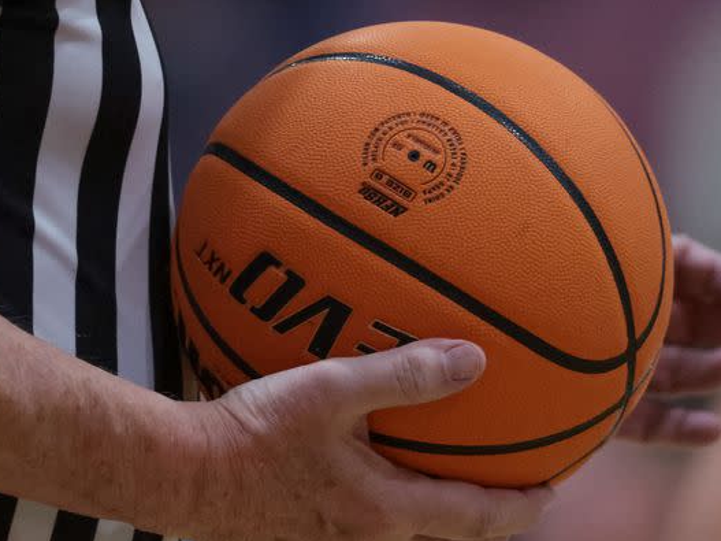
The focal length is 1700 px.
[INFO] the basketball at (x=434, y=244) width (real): 23.7 centimeters
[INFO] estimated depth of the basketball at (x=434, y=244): 79.7 centimeters
